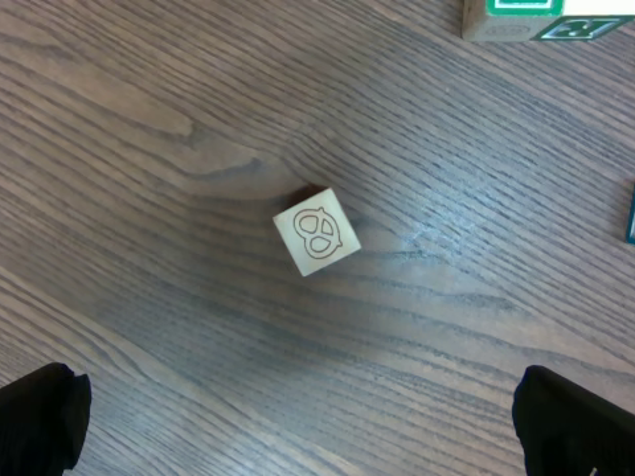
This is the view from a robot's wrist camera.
Measured from the camera, the spot at (447, 360) is 22.7 centimeters away.
The spot at (3, 198) appears at a camera distance of 22.2 centimeters.
In camera coordinates, the spot at (300, 163) has a depth of 21.8 centimeters.
